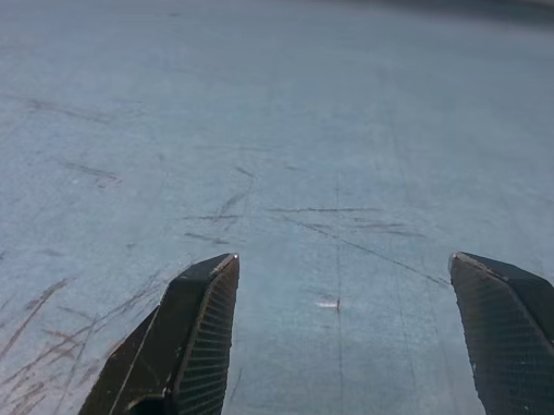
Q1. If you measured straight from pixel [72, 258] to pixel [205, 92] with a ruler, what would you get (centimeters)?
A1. They're about 14.6 cm apart.

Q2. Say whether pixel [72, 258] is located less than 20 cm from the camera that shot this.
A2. yes

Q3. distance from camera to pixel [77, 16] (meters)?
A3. Maybe 0.346 m.

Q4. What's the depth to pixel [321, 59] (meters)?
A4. Looks like 0.333 m.

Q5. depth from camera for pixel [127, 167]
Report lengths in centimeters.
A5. Approximately 20.4 cm.

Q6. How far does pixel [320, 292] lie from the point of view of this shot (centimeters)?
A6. It's 15.8 cm away.

